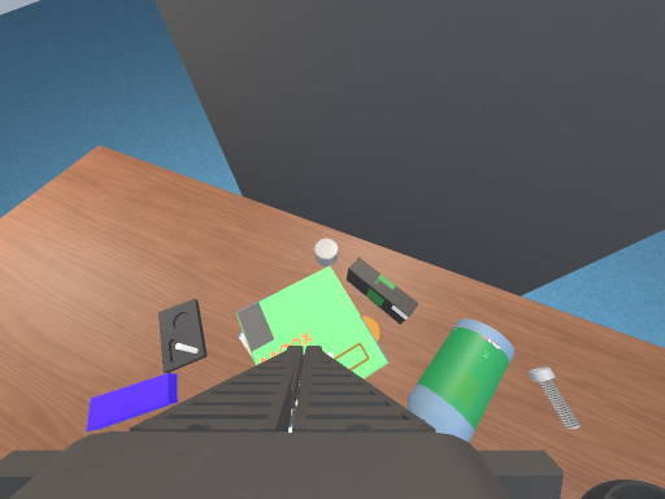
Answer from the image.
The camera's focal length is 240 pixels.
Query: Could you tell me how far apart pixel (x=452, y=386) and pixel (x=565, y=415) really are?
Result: 15.8 centimetres
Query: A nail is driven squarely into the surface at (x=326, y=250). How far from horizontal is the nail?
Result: 89°
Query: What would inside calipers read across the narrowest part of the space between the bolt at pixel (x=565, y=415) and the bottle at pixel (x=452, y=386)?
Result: 4.2 centimetres
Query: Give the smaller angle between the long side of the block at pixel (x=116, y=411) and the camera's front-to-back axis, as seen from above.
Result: 70°
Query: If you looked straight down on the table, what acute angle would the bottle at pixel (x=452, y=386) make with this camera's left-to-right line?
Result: 47°
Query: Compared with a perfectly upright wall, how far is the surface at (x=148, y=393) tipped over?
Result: 90°
